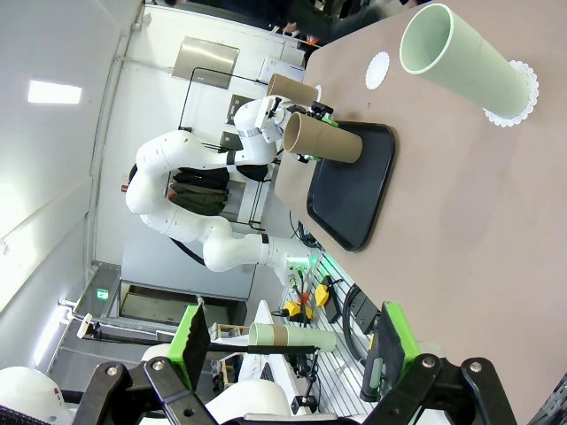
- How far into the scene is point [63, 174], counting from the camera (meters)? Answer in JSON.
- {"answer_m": 2.789}
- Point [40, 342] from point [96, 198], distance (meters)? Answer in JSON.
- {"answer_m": 2.308}
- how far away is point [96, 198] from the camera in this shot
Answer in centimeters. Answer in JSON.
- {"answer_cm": 411.5}
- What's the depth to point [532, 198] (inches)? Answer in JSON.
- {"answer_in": 11.3}
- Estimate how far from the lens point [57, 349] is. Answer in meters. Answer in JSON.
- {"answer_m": 2.729}
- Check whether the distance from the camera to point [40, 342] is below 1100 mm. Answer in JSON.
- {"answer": false}
